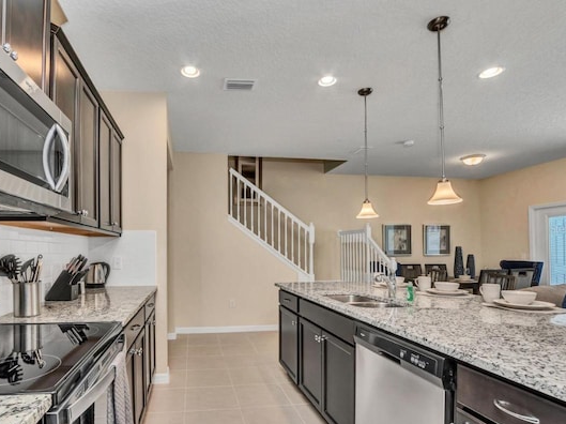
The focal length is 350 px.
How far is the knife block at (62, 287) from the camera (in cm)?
232.4
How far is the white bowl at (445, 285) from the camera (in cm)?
247.9
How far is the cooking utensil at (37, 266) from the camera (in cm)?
186.7
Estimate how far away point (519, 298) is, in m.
1.876
